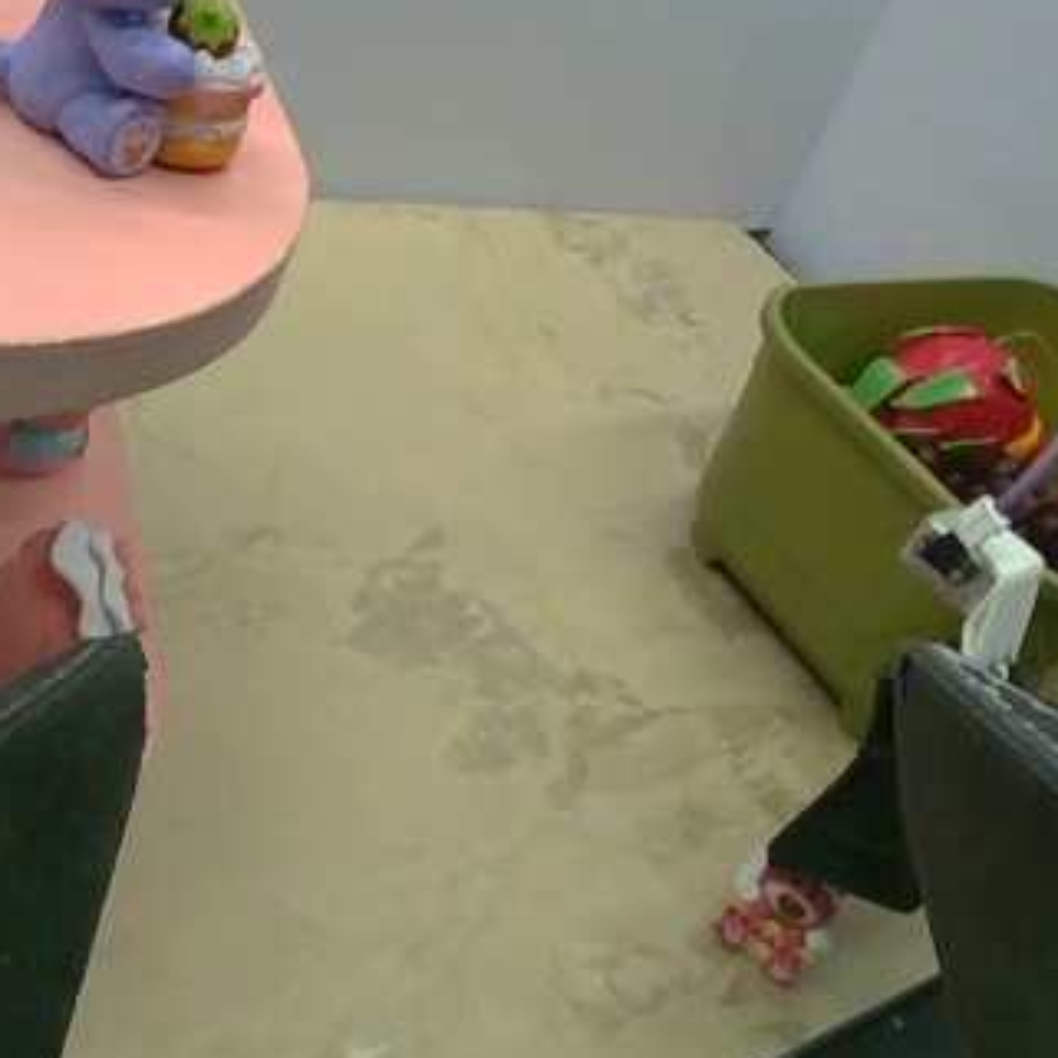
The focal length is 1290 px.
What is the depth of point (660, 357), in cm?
101.0
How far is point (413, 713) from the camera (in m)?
0.637
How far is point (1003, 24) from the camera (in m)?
1.092
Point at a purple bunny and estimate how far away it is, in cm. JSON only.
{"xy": [90, 77], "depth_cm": 23.1}
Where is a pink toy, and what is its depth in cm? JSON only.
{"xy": [779, 917], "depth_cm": 59.4}
